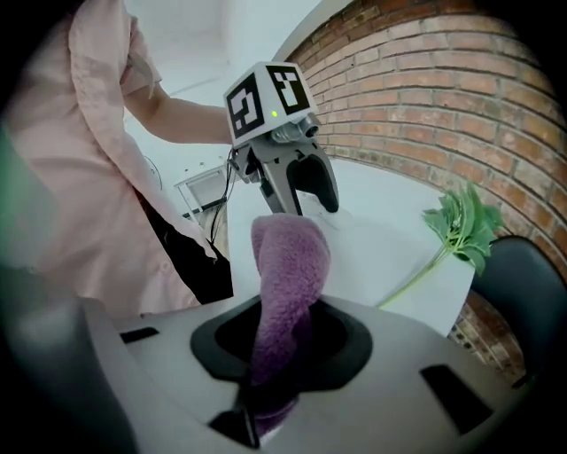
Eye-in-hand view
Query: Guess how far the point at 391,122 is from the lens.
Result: Estimated at 12.6 in.
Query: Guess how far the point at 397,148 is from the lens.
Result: Estimated at 13.7 in.
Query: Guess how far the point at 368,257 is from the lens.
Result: Estimated at 6.9 in.
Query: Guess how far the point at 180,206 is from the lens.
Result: Estimated at 84.0 in.
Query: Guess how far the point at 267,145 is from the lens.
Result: Estimated at 4.9 in.
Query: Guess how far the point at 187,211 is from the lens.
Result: Estimated at 87.4 in.
